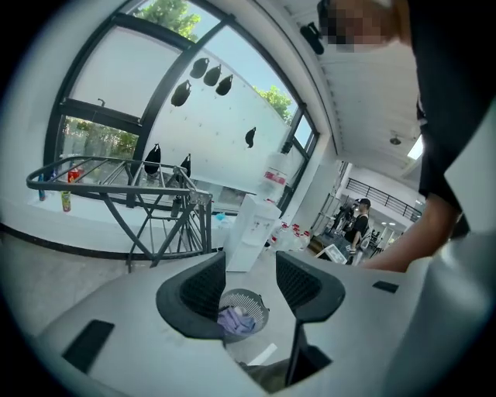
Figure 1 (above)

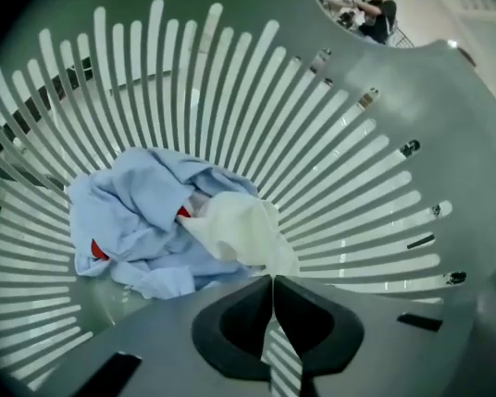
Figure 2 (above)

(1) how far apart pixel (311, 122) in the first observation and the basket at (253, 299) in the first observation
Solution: It's about 291.6 cm.
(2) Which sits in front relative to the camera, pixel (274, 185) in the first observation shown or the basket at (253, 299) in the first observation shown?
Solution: The basket at (253, 299) in the first observation shown is closest.
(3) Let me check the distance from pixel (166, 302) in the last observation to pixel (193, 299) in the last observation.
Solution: Looks like 1.5 cm.
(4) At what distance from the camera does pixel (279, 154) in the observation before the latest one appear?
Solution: It's roughly 99.0 cm from the lens.
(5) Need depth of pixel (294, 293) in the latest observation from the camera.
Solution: 7.4 cm from the camera.
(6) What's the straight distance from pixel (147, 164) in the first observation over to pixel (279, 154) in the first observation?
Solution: Around 99.5 cm, point to point.
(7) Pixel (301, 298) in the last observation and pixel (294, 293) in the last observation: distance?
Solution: roughly 0.7 cm
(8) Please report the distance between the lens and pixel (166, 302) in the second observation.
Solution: That's 6.4 cm.
